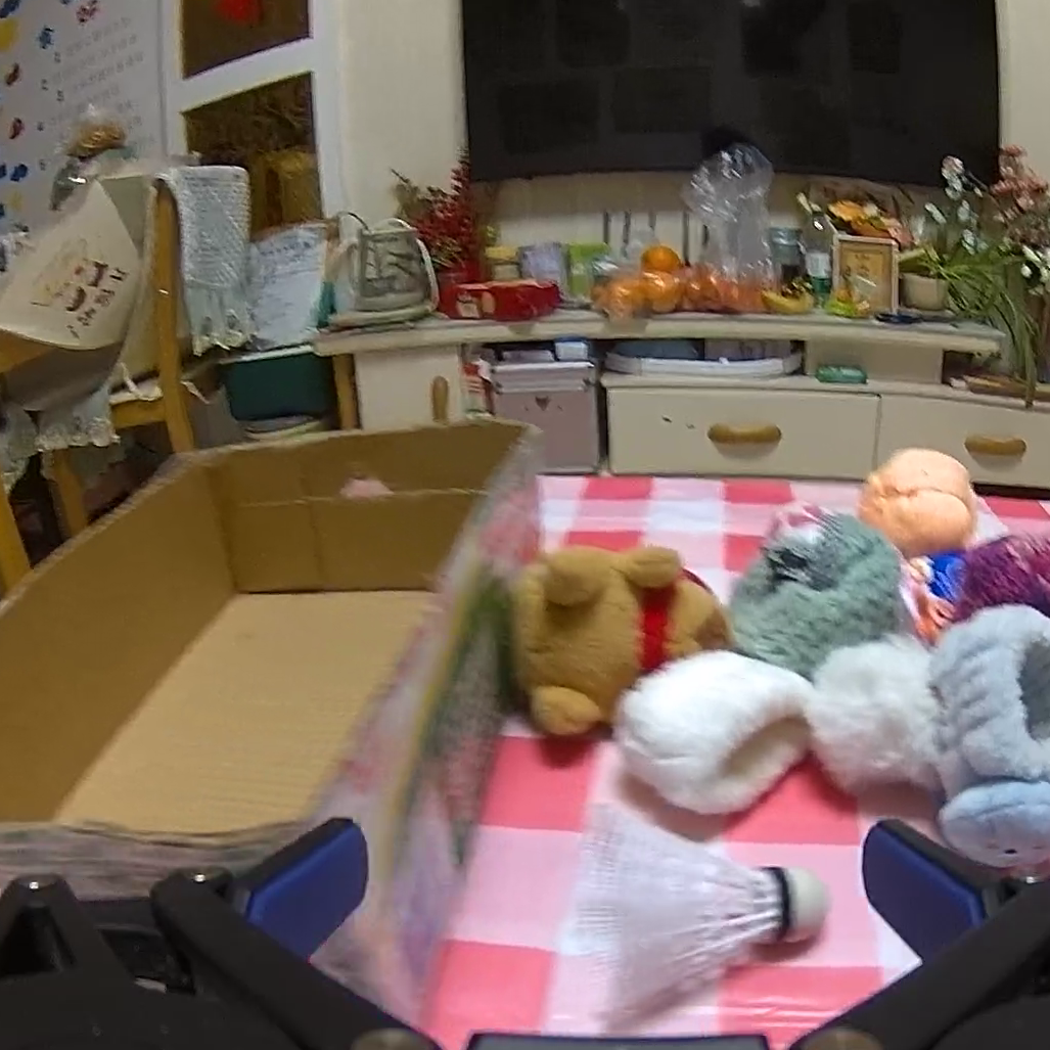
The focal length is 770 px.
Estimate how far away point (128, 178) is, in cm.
96.4
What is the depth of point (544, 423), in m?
1.320
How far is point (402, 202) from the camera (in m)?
1.384
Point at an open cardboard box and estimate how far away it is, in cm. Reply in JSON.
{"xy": [215, 669], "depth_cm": 35.1}
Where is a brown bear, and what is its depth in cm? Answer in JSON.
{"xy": [603, 628], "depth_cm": 28.5}
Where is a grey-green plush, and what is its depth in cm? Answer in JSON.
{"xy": [818, 597], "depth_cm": 29.6}
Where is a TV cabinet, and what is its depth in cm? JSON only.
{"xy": [726, 413], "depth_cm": 129.8}
